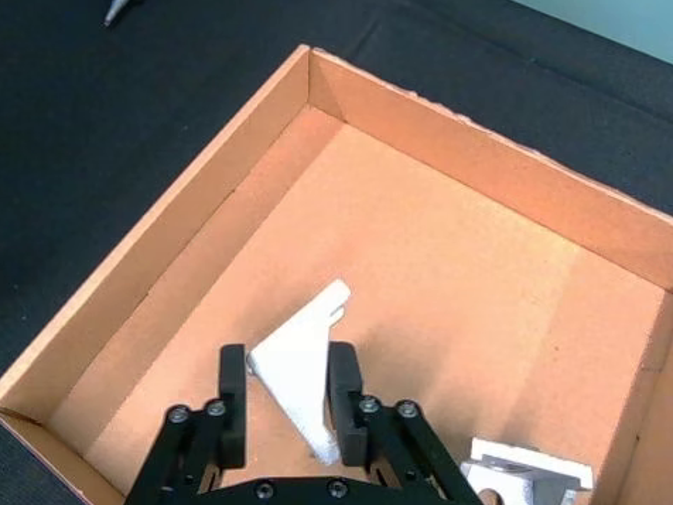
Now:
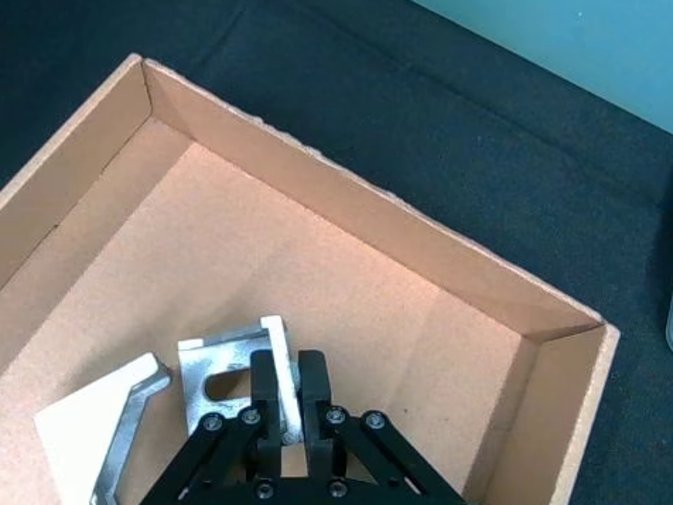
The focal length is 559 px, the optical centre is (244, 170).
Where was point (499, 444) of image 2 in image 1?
[653, 383]
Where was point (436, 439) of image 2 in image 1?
[588, 375]
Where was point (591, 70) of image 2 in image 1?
out of view
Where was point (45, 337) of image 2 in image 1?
[231, 277]
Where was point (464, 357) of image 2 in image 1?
[609, 306]
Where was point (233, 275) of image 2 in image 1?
[389, 231]
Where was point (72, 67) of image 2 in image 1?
[236, 67]
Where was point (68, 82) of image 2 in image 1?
[234, 79]
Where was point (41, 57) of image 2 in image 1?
[210, 59]
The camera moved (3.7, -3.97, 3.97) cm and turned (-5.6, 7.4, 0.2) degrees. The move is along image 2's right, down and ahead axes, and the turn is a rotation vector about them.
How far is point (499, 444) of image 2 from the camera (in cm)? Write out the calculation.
In image 1: (653, 383)
Lens distortion: small
With the camera's turn undone = (653, 383) rotated by (5.6, -7.4, -0.2) degrees = (542, 307)
Shift in y = 307 − 444 = -137 px
Pixels from centre = 307 − 170 = 137 px
Depth = (focal length × move down − pixels from centre × move ahead) / shift = (559 × (-3.97) − 137 × 3.97) / (-137) = (-2219.23 − 543.89) / (-137) = -2763.12 / (-137) = 20.2 cm
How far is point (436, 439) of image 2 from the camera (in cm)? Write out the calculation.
In image 1: (588, 375)
Lens distortion: small
With the camera's turn undone = (588, 375) rotated by (5.6, -7.4, -0.2) degrees = (488, 303)
Shift in y = 303 − 439 = -136 px
Pixels from centre = 303 − 170 = 133 px
Depth = (focal length × move down − pixels from centre × move ahead) / shift = (559 × (-3.97) − 133 × 3.97) / (-136) = (-2219.23 − 528.01) / (-136) = -2747.24 / (-136) = 20.2 cm
